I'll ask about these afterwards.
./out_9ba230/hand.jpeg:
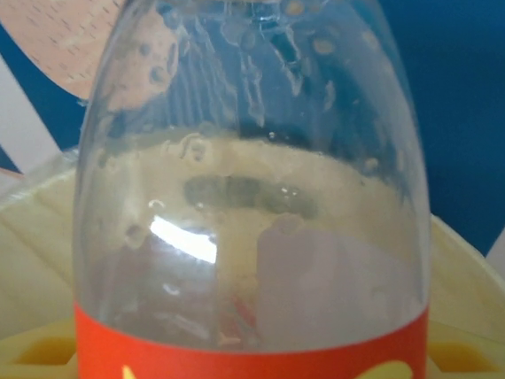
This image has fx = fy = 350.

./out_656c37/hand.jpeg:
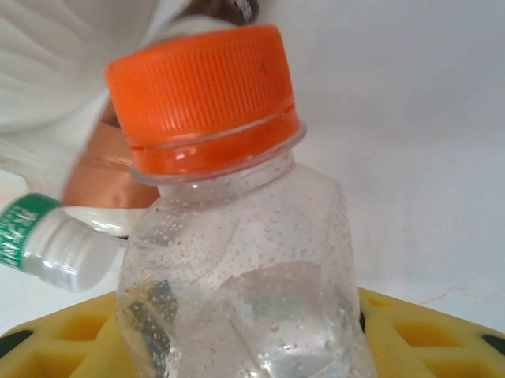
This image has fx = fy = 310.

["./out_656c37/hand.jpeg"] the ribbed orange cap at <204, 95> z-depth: 60 millimetres
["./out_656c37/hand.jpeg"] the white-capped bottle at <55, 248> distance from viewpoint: 150 millimetres
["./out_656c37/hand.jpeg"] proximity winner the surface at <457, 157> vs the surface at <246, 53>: The surface at <246, 53>
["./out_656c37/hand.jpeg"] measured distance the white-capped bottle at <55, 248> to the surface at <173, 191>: 115 millimetres
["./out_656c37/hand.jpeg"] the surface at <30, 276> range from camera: 198 millimetres
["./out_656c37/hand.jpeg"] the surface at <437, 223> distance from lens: 175 millimetres
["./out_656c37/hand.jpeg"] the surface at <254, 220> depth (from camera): 68 millimetres
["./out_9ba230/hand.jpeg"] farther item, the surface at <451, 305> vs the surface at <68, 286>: The surface at <68, 286>
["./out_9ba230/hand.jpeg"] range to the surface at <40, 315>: 207 millimetres
